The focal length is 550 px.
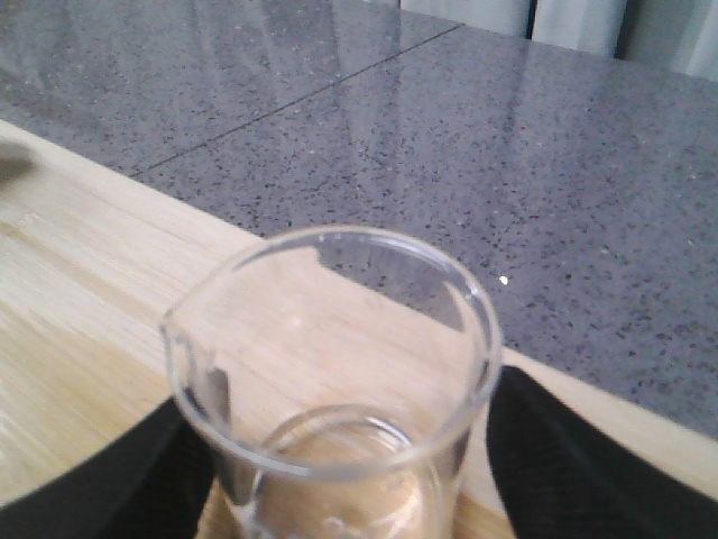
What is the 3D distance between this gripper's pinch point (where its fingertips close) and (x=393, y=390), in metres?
0.029

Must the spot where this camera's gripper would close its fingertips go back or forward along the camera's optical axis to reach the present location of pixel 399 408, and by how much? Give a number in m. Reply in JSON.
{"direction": "forward", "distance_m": 0.023}

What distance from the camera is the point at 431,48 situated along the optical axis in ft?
1.331

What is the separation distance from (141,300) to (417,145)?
0.170 meters

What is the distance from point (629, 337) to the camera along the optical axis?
0.183m

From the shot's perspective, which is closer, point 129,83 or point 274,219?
point 274,219

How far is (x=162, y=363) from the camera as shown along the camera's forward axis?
15.3cm

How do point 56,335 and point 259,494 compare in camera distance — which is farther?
point 56,335

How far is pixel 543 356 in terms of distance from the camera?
176 mm

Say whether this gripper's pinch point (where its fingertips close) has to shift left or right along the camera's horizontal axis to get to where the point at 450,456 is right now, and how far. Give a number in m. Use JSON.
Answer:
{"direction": "right", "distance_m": 0.020}

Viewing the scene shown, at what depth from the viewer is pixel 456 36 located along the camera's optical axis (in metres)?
0.428

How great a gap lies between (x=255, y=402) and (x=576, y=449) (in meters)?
0.084

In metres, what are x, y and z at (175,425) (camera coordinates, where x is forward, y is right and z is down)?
(0.089, -0.030, 0.027)

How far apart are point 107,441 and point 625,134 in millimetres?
284

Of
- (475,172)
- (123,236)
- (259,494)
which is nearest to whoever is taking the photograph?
(259,494)

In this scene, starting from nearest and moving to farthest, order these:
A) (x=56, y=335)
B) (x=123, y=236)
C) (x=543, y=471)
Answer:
(x=543, y=471) → (x=56, y=335) → (x=123, y=236)

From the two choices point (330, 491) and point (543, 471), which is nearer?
point (543, 471)

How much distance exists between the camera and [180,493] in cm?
8.9

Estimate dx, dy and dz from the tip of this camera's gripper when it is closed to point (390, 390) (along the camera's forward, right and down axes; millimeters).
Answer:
(28, 7, 3)

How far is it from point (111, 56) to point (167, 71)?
5.5 cm

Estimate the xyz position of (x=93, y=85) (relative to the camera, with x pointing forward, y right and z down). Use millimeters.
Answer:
(351, -171, -109)

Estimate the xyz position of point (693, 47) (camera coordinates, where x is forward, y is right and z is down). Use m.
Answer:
(0.361, 0.216, -0.137)

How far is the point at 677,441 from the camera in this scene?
13.2cm

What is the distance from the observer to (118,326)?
0.164 m

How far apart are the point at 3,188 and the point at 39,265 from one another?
0.194ft

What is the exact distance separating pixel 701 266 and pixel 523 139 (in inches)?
4.51

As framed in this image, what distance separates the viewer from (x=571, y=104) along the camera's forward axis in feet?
1.079
